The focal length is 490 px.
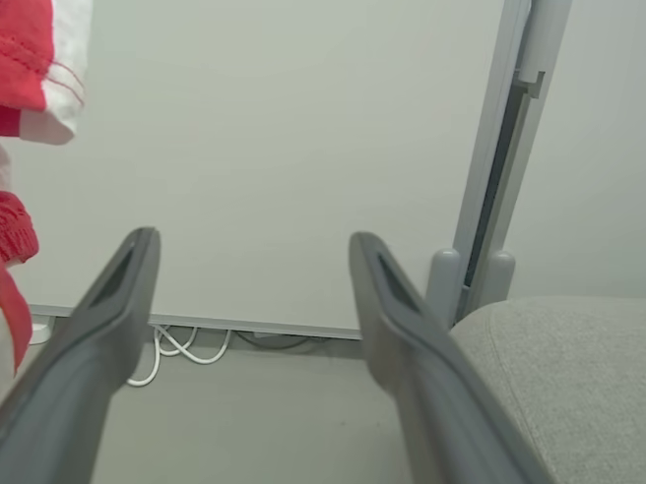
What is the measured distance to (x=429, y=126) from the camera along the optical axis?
653mm

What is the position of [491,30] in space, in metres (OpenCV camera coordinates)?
(0.202, -0.258, 0.599)

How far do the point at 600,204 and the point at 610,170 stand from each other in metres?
0.049

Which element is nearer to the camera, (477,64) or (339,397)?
(477,64)

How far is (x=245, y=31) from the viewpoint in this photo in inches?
23.13

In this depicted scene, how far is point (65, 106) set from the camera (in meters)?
0.124

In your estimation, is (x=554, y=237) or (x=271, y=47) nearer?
(x=271, y=47)

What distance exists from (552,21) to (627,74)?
11.8 cm

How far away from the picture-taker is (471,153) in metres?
0.672

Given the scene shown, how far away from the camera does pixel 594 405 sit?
13.08 inches

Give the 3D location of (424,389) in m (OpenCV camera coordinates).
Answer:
(0.014, 0.021, 0.073)

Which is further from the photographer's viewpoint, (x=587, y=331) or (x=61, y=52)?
(x=587, y=331)

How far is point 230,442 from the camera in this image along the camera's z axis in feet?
2.247

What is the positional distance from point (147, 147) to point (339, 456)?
511mm

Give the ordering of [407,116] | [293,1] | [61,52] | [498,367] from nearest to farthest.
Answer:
[61,52], [498,367], [293,1], [407,116]

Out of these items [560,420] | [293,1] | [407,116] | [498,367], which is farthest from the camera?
[407,116]

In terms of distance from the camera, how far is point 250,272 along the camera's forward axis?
754 millimetres

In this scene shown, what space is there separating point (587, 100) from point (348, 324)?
45.8 cm

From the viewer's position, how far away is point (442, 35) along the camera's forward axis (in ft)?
1.967

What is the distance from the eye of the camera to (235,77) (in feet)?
2.011

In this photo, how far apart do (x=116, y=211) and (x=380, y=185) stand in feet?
1.295

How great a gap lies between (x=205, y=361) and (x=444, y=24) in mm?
628

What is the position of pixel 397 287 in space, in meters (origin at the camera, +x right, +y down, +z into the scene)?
(0.013, 0.008, 0.091)
